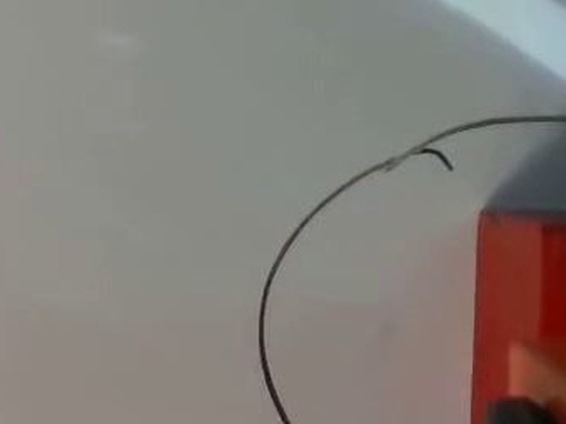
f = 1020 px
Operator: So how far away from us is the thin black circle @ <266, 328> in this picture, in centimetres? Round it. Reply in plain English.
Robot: In camera coordinates, the thin black circle @ <266, 328> has a depth of 21 cm.
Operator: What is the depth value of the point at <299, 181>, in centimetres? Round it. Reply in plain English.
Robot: The camera is separated from the point at <299, 181> by 21 cm.
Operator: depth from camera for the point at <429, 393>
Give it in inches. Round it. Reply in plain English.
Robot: Looking through the camera, the point at <429, 393> is about 8 in away.
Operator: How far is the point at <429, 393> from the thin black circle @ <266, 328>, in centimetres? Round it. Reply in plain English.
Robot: Taking depth into account, the point at <429, 393> and the thin black circle @ <266, 328> are 4 cm apart.
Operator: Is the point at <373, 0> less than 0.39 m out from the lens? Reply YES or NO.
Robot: YES
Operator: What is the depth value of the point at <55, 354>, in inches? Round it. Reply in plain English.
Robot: The point at <55, 354> is at a depth of 8 in.
